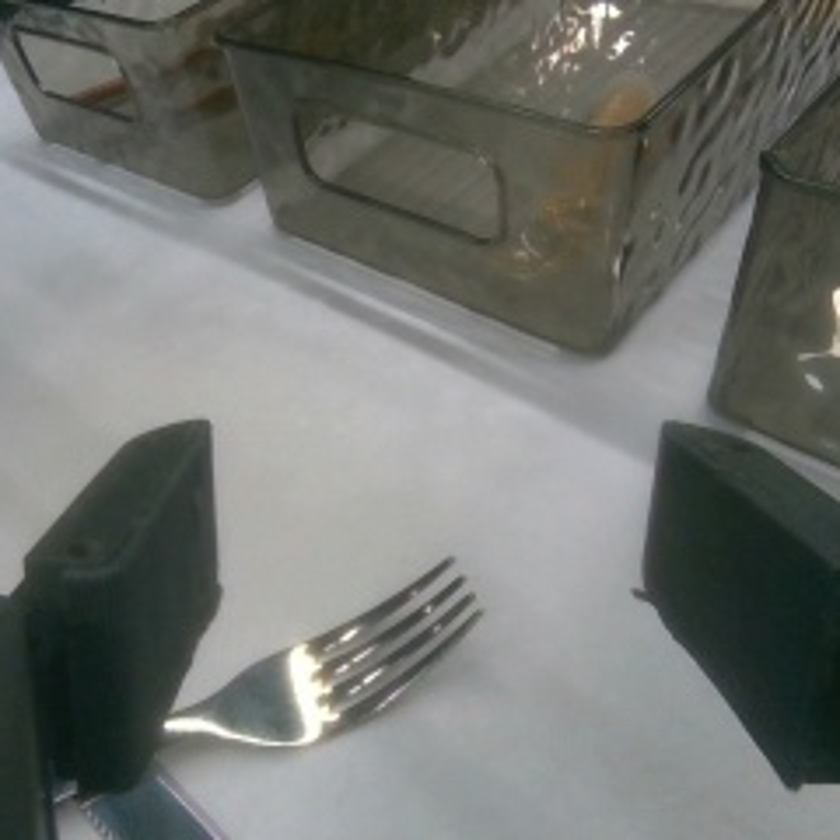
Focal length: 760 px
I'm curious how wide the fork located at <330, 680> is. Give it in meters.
0.023
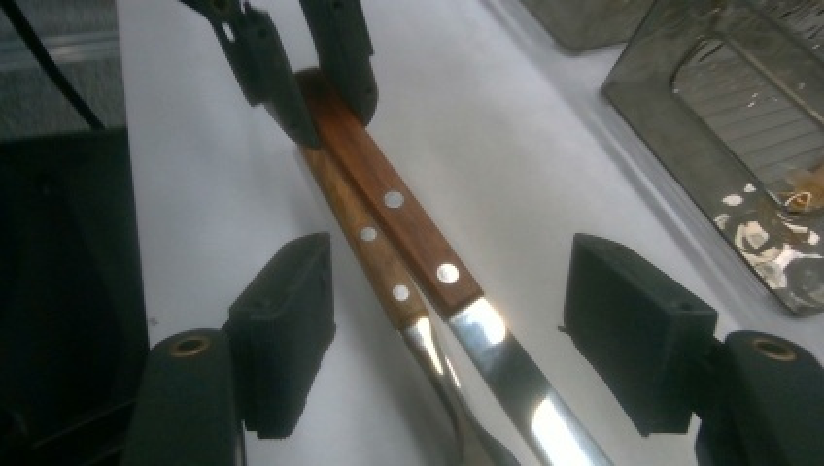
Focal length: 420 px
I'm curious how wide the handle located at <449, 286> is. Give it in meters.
0.012
